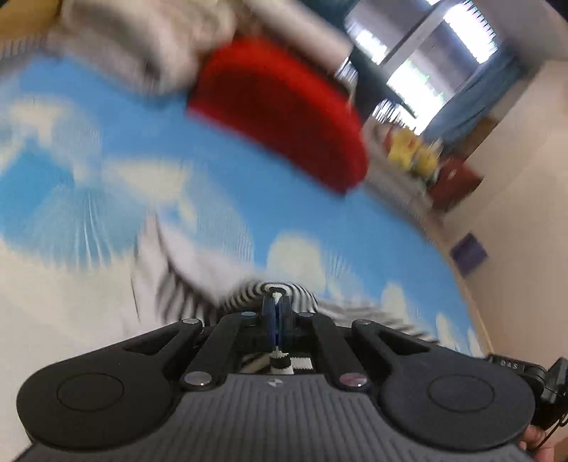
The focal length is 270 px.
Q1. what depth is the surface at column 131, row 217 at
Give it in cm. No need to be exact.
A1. roughly 29 cm

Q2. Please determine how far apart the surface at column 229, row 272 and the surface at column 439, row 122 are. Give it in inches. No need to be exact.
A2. roughly 78 in

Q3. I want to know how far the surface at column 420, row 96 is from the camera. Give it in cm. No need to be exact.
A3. roughly 168 cm

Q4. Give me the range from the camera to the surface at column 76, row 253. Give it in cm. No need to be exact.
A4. roughly 21 cm

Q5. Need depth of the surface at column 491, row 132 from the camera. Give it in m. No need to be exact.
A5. roughly 1.30 m

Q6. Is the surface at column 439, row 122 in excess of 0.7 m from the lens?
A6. yes

